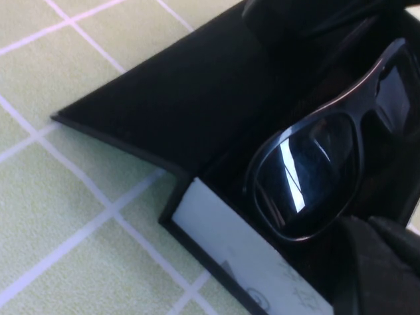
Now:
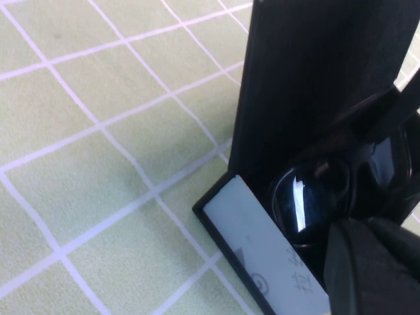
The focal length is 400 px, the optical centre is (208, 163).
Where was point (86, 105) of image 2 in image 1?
[19, 112]
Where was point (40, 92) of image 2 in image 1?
out of view
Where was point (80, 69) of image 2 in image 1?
[10, 67]
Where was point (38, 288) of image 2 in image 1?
out of view
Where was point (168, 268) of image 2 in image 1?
[134, 308]
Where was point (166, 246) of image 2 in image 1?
[130, 279]
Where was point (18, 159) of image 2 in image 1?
out of view
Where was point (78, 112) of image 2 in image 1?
[8, 122]
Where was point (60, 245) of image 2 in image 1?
out of view
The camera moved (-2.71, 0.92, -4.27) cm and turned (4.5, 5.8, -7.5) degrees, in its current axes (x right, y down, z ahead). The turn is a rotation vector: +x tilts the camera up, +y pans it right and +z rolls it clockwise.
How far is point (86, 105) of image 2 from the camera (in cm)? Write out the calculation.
Same point in image 1: (19, 112)
Lens distortion: small
Without the rotation = (19, 112) rotated by (-4.5, -5.8, 7.5) degrees = (-24, 114)
Parallax in x = -24 - 86 = -110 px
Pixels from centre = -24 - 208 = -232 px
Depth = (focal length * move right - pixels from centre * move ahead) / parallax = (400 * (-2.71) - (-232) * (-4.27)) / (-110) = (-1084 - 990.64) / (-110) = -2074.64 / (-110) = 18.9 cm
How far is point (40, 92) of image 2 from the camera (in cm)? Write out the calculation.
Same point in image 1: out of view, so can't triangulate
Depth ≈ 18.1 cm
